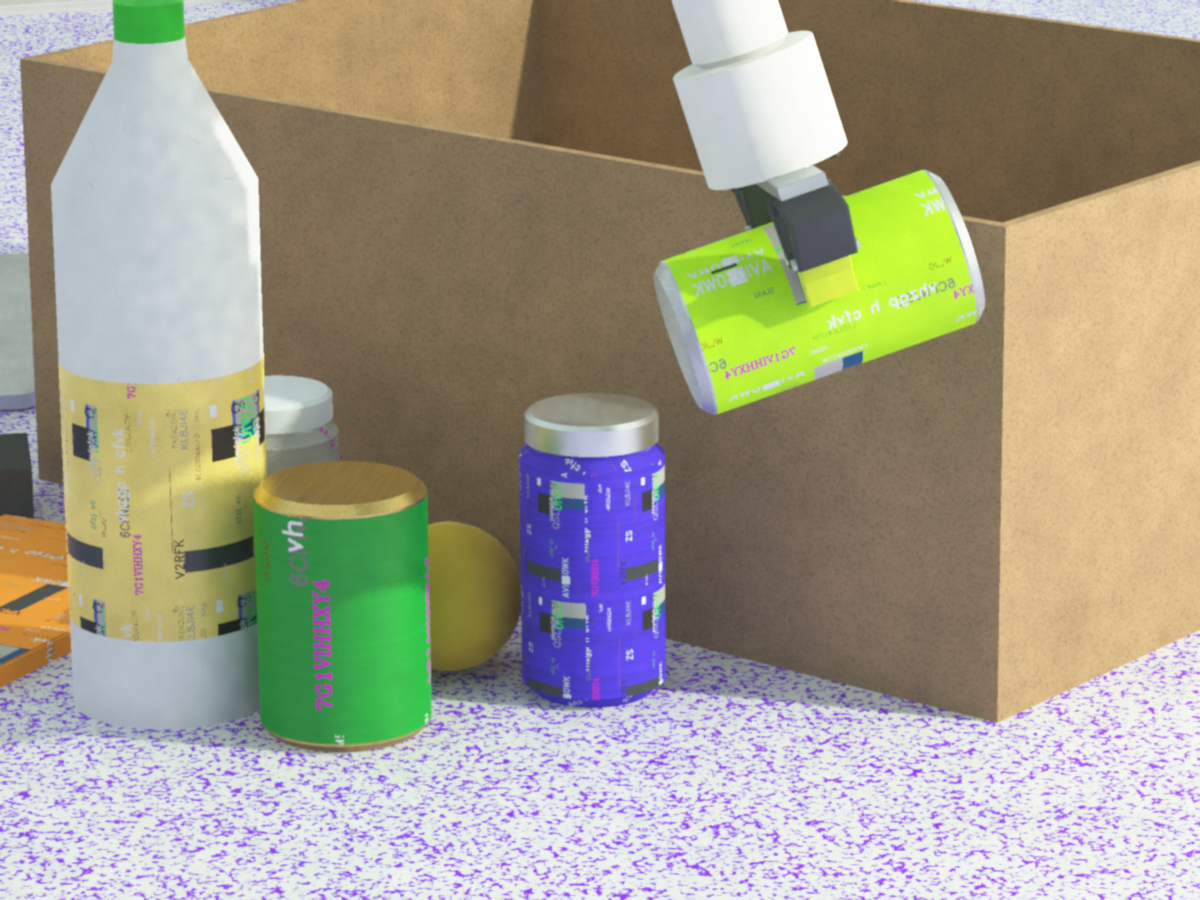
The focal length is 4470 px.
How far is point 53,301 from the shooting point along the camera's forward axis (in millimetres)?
2263

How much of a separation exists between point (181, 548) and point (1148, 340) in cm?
43.5

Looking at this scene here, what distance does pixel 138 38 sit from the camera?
6.158 ft

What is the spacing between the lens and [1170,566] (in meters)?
2.020

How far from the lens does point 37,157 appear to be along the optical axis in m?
2.247

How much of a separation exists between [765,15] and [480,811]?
1.134 feet

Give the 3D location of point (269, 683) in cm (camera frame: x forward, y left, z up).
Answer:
(190.7, 14.1, -10.0)

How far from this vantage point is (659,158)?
250.3cm

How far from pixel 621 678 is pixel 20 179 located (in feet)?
3.748

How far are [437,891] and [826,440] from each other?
319 millimetres

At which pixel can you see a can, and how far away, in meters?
[788,342], 1.787 meters

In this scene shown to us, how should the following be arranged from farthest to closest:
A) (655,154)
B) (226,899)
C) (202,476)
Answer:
1. (655,154)
2. (202,476)
3. (226,899)

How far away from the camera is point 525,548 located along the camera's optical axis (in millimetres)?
1947

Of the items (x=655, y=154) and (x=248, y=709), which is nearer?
(x=248, y=709)

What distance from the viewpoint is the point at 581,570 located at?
1.930 metres

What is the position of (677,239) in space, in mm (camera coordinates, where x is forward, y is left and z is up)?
(1987, -34, 94)

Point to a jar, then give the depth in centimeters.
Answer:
(592, 550), 192.7 centimeters

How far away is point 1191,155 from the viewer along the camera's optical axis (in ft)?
7.460

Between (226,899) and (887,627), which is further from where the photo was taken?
(887,627)
